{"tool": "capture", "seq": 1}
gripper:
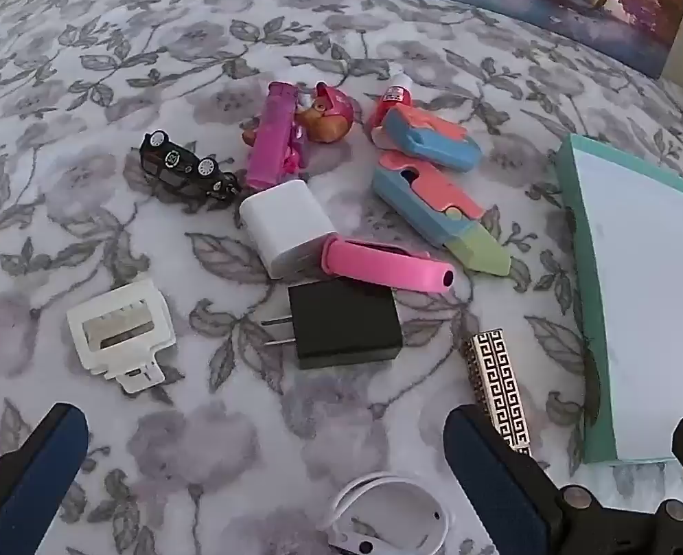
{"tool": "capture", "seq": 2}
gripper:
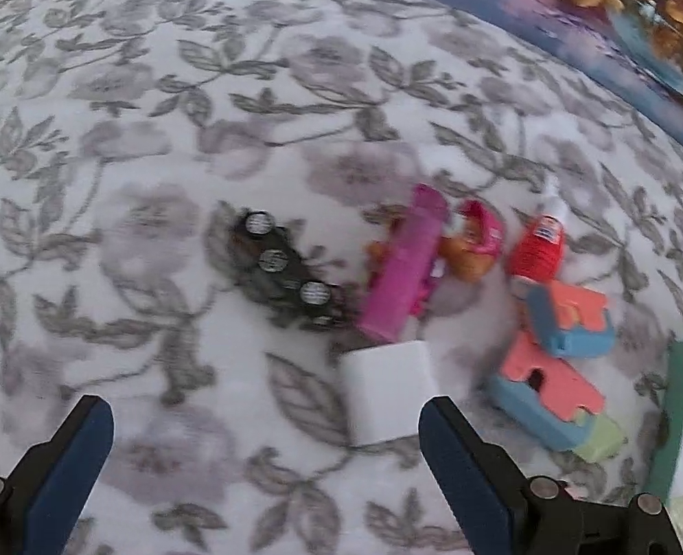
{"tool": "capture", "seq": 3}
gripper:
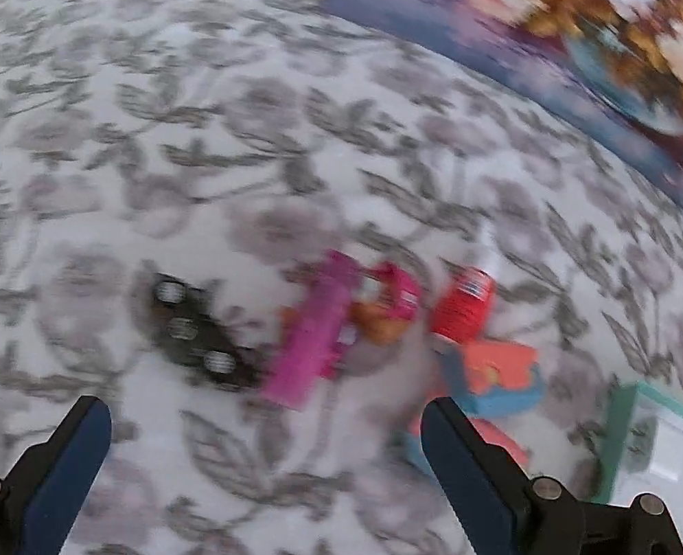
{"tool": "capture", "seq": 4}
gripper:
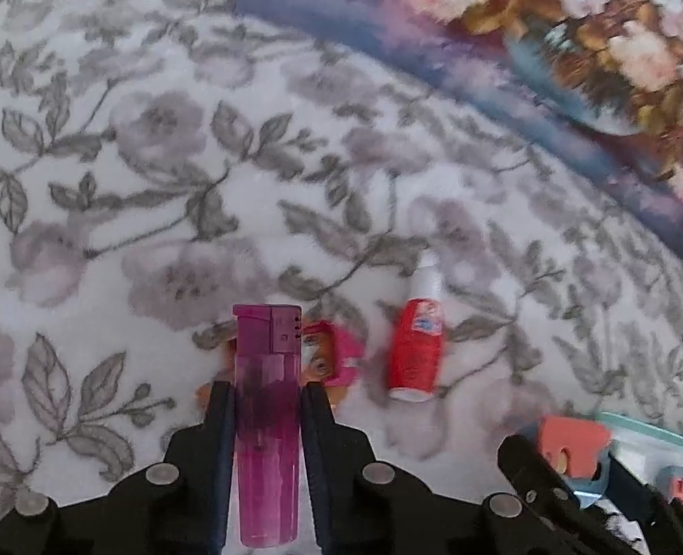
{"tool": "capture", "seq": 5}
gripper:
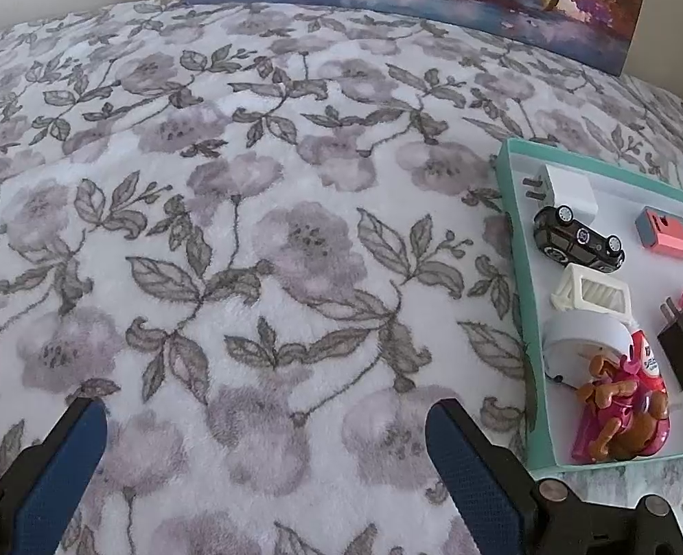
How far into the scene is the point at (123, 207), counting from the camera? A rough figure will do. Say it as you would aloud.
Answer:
twenty-seven centimetres
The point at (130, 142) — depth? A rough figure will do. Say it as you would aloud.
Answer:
twenty-nine centimetres
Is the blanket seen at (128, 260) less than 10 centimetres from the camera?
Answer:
no
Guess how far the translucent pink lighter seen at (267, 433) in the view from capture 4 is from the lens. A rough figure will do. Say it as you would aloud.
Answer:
twelve centimetres
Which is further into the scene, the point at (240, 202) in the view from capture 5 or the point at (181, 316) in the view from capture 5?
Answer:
the point at (240, 202) in the view from capture 5
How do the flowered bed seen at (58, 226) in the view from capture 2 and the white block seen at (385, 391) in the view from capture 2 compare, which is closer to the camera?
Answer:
the white block
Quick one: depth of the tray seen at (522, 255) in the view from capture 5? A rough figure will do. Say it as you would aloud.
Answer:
twenty-five centimetres
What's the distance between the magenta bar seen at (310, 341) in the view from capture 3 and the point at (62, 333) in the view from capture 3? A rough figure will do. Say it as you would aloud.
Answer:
fourteen centimetres
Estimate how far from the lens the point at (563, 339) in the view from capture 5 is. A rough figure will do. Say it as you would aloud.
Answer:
twenty-one centimetres
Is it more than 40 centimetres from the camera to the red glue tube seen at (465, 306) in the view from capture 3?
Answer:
no
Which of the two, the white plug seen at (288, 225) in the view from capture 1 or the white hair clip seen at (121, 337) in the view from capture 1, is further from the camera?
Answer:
the white plug
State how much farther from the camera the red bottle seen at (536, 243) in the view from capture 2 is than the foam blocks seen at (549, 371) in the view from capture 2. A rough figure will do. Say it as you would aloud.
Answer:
three centimetres
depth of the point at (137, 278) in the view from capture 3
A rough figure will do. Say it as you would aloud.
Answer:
twenty-three centimetres
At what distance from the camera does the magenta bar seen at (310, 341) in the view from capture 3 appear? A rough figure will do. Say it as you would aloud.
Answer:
twenty centimetres
